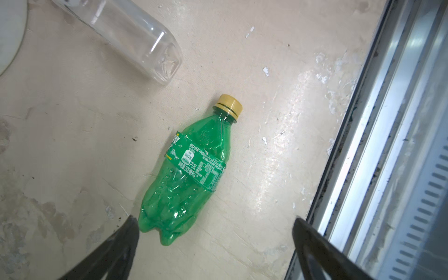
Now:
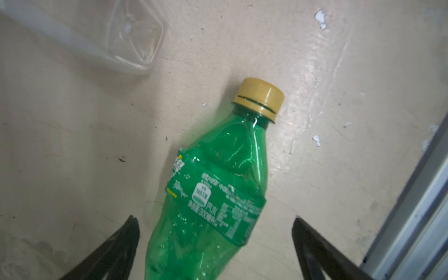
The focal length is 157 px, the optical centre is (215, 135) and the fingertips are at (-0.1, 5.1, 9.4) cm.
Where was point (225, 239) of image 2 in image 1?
[199, 185]
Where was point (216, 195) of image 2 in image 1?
[197, 157]
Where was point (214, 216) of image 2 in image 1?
[194, 170]
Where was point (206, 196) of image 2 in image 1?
[190, 157]
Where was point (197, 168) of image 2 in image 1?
[187, 141]
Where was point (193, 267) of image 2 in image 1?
[175, 205]
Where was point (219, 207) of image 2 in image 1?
[197, 164]
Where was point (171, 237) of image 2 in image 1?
[163, 187]
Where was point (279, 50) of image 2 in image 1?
[243, 84]
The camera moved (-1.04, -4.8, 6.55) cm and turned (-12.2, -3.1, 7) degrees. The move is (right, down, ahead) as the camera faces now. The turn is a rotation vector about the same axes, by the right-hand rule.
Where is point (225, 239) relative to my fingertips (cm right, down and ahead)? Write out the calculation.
Same point in image 1: (199, 185)
Lens distortion: small
With the camera's turn undone = (199, 185) rotated by (12.2, 3.1, -7) degrees = (212, 151)
Parallax in y = 151 − 239 = -88 px
Pixels from centre = 151 − 135 = 16 px
Depth = (focal length × move down − pixels from centre × move ahead) ÷ parallax = (157 × (-4.8) − 16 × 6.55) ÷ (-88) = (-753.6 − 104.8) ÷ (-88) = -858.4 ÷ (-88) = 9.8 cm
Right of the camera ≈ 0.6 cm
Down from the camera ≈ 6.1 cm
From the fingertips = (right, down, depth) − fingertips = (0.6, 6.1, 9.8) − (-0.1, 5.1, 9.4) = (0.7, 1.0, 0.4) cm
Between the fingers? maybe
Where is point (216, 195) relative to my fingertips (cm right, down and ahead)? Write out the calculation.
Same point in image 1: (197, 157)
Lens distortion: small
With the camera's turn undone = (197, 157) rotated by (12.2, 3.1, -7) degrees = (206, 125)
Parallax in y = 125 − 195 = -70 px
Pixels from centre = 125 − 135 = -10 px
Depth = (focal length × move down − pixels from centre × move ahead) ÷ parallax = (157 × (-4.8) − (-10) × 6.55) ÷ (-70) = (-753.6 − (-65.5)) ÷ (-70) = -688.1 ÷ (-70) = 9.8 cm
Right of the camera ≈ 0.1 cm
Down from the camera ≈ 3.5 cm
From the fingertips = (right, down, depth) − fingertips = (0.1, 3.5, 9.8) − (-0.1, 5.1, 9.4) = (0.2, -1.6, 0.4) cm
Between the fingers? maybe
